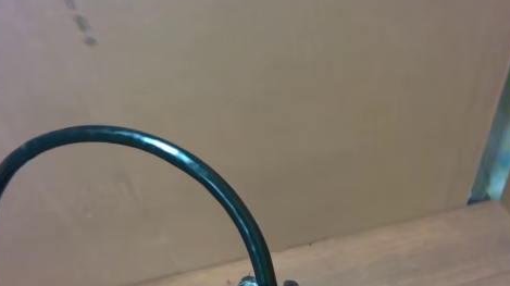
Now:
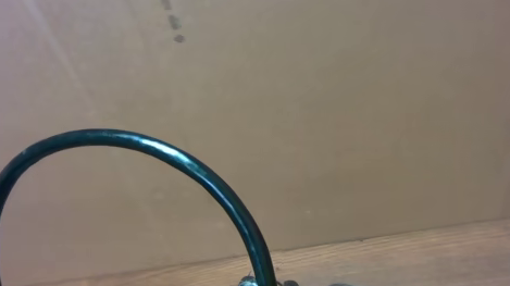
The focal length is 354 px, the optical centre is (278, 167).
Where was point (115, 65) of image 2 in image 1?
[15, 73]
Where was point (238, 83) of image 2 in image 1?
[164, 88]
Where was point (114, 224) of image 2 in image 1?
[37, 250]
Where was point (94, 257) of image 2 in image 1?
out of view
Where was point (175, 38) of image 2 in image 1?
[85, 41]
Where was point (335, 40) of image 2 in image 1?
[266, 39]
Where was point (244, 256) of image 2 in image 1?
[190, 271]
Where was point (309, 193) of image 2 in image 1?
[253, 200]
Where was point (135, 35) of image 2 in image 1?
[35, 38]
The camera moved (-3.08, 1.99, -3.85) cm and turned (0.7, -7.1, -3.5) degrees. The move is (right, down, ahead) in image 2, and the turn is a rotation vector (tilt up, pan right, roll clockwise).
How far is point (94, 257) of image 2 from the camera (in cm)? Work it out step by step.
Same point in image 1: out of view, so can't triangulate
Depth by eye ≈ 84.0 cm
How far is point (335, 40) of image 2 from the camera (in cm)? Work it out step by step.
Same point in image 1: (266, 39)
Lens distortion: small
With the camera's turn undone = (266, 39) rotated by (-0.7, 7.1, 3.5) degrees = (318, 44)
Disparity in x = 318 - 335 = -17 px
Pixels from centre = 318 - 278 = 40 px
Depth = (focal length * move right - pixels from centre * move ahead) / disparity = (354 * (-3.08) - 40 * (-3.85)) / (-17) = (-1090.32 - (-154)) / (-17) = -936.32 / (-17) = 55.1 cm
